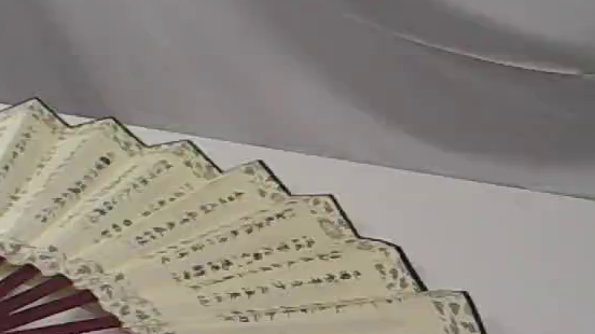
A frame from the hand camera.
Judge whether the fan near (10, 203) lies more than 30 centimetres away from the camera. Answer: Yep
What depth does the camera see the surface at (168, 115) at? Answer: Around 146.1 centimetres
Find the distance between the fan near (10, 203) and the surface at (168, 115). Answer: Around 93.0 centimetres
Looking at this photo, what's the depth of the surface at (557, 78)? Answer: Around 146.9 centimetres
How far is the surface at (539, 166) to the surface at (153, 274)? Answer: Around 113.0 centimetres
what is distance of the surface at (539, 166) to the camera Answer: Around 153.6 centimetres
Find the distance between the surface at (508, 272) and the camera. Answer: Around 58.7 centimetres
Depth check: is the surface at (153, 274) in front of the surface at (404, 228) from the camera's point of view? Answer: Yep
